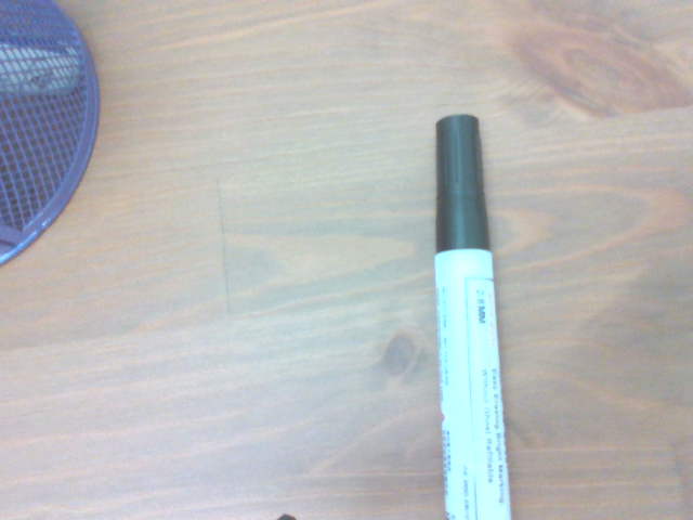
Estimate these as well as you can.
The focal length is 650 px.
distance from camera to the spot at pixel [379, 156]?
8 inches
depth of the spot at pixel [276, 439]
7 inches
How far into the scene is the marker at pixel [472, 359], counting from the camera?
7 inches
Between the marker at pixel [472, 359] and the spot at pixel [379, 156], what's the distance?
3 inches
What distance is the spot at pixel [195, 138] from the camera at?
8 inches
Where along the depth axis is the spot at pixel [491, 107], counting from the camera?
8 inches
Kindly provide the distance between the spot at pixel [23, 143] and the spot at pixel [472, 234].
5 inches
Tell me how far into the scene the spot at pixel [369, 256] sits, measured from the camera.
8 inches
